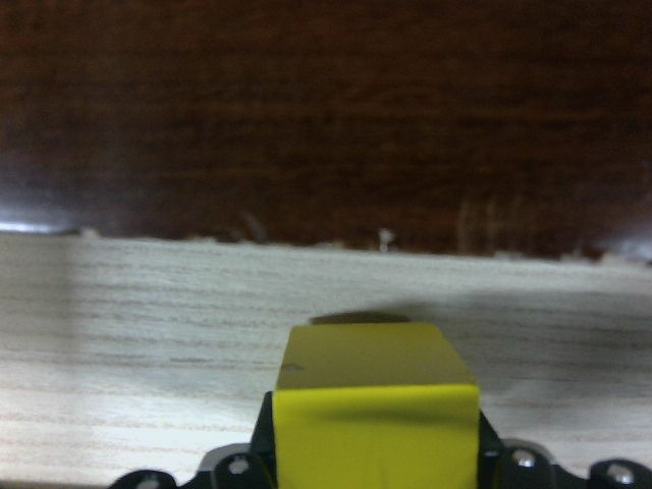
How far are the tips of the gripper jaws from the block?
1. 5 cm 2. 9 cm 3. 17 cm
1
